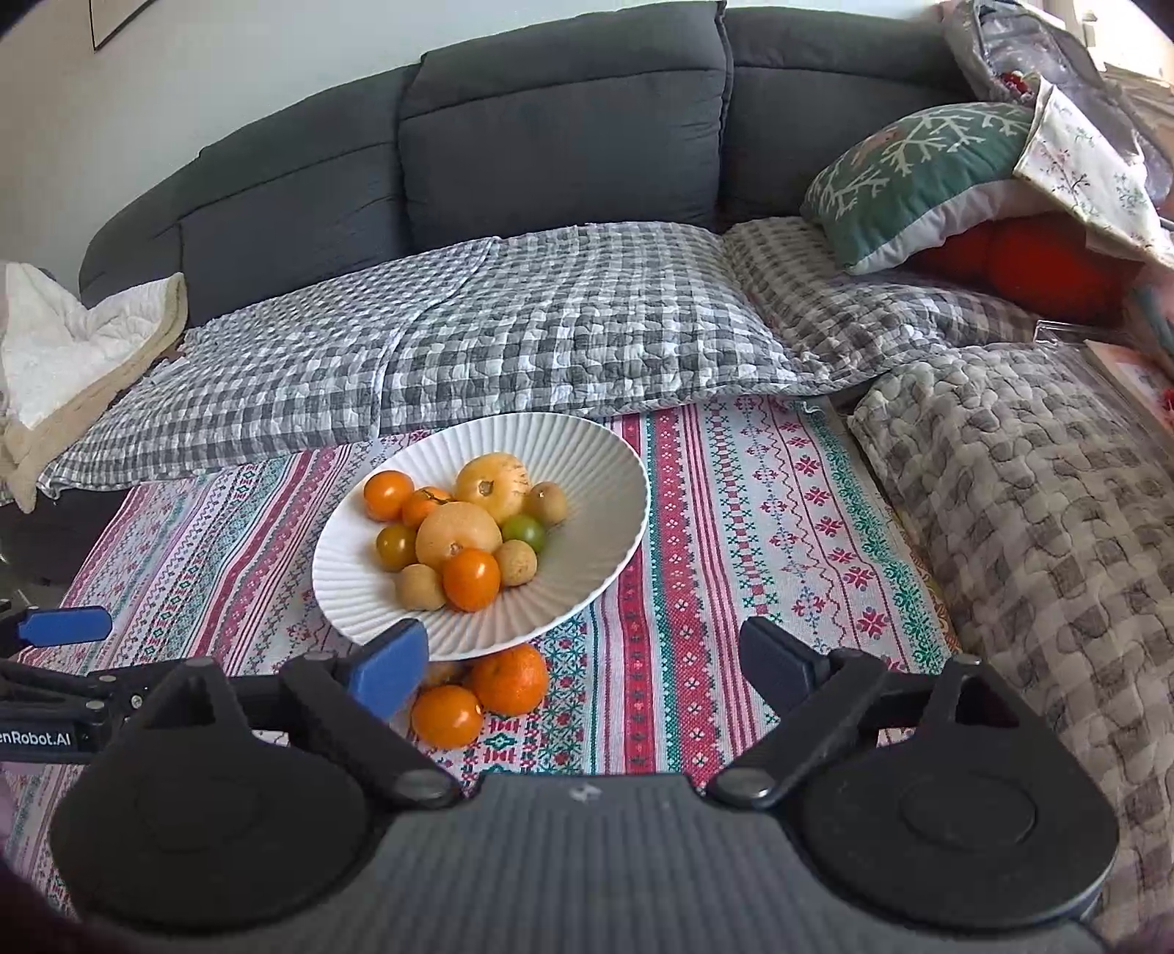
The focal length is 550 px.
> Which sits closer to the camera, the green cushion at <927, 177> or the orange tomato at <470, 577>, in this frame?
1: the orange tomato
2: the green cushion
1
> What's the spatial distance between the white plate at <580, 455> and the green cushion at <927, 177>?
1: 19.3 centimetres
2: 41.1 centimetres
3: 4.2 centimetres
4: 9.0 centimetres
2
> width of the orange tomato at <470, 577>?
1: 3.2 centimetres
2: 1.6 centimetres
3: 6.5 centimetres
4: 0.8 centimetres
1
